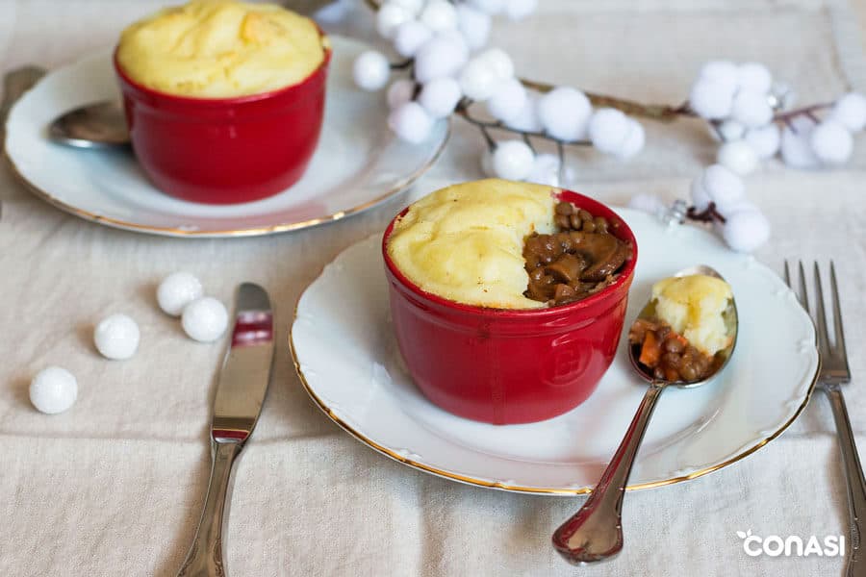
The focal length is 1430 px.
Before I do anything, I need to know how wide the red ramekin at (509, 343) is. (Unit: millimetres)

87 millimetres

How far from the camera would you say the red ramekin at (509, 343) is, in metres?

0.525 metres

